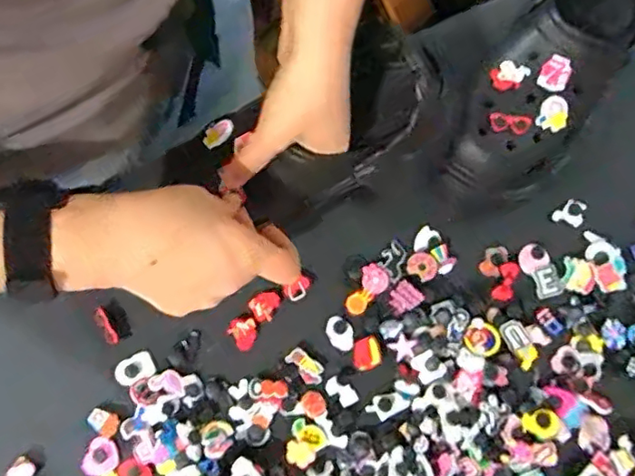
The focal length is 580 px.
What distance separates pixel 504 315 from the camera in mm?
499

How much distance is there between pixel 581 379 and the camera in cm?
49.6

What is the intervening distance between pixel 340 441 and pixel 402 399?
2.39 inches

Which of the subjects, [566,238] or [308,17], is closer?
[308,17]

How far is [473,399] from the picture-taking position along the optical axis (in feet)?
1.584

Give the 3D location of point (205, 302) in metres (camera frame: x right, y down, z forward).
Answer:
(-0.069, 0.039, 0.350)

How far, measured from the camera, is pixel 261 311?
1.591 feet

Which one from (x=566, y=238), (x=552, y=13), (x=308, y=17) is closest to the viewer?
(x=308, y=17)

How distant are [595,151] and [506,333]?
18.9 centimetres

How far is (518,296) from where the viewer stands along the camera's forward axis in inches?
19.95

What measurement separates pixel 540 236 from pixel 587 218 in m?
0.046

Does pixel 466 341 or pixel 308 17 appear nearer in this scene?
pixel 308 17

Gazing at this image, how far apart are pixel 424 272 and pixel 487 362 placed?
0.296ft

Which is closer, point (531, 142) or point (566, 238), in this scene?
point (531, 142)

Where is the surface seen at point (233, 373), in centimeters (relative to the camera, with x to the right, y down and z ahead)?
(-7.0, 11.2, 47.9)

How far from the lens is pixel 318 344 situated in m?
0.488

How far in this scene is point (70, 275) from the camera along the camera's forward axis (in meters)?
0.295

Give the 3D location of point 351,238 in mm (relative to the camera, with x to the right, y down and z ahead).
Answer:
(29, 1, 506)

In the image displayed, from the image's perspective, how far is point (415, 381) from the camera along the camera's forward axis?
482mm

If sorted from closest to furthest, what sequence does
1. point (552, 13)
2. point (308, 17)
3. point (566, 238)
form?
point (308, 17), point (552, 13), point (566, 238)

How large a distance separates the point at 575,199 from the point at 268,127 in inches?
11.83

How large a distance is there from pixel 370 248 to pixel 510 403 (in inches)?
6.75

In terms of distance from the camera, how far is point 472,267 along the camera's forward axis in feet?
1.671
